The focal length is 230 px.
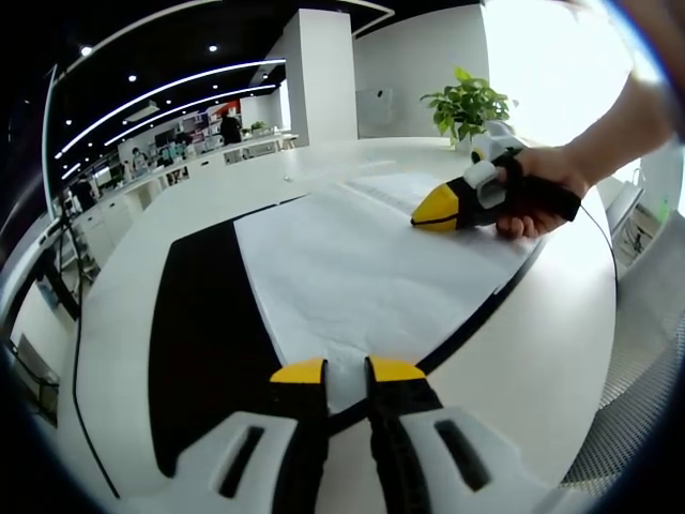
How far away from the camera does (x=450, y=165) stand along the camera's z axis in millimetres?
537

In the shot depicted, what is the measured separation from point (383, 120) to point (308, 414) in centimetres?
356.0

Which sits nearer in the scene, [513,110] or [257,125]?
[513,110]

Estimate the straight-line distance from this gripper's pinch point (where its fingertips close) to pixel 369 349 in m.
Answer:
0.017

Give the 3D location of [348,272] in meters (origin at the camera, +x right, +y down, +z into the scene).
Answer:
(0.002, 0.013, 0.187)

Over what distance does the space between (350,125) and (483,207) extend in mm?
3082

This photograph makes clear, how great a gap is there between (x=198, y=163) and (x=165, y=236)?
2029 millimetres

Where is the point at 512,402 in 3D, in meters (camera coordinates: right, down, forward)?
(0.098, 0.086, 0.084)

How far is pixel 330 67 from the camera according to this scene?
6.940 ft

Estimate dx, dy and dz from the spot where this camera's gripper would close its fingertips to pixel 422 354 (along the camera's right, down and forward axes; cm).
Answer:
(4.3, 0.1, 0.6)

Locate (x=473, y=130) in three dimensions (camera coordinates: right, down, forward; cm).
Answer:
(46.2, -45.7, 62.3)

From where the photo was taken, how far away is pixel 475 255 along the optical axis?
0.185 m

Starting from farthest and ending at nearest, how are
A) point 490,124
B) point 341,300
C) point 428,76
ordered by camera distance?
point 428,76 → point 490,124 → point 341,300

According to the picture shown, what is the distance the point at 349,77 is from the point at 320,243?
315.9 centimetres

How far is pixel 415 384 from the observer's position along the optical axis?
79 millimetres

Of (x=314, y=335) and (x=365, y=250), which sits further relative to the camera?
(x=365, y=250)

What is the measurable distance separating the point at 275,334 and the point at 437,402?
4.38 inches

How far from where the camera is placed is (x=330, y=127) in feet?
8.505

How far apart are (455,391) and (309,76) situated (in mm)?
3050

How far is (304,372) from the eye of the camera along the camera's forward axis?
0.092 metres

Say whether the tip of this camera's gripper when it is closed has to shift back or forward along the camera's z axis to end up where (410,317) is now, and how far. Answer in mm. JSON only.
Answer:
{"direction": "forward", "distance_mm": 28}

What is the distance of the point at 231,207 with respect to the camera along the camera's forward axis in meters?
0.365

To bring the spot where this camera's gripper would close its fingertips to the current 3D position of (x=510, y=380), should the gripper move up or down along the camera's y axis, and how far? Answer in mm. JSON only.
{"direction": "down", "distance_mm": 19}

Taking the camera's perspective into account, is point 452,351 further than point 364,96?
No

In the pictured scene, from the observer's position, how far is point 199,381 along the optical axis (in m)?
0.109

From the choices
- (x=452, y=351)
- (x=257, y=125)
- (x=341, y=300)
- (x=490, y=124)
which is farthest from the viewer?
(x=257, y=125)

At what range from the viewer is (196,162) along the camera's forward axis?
1.724m
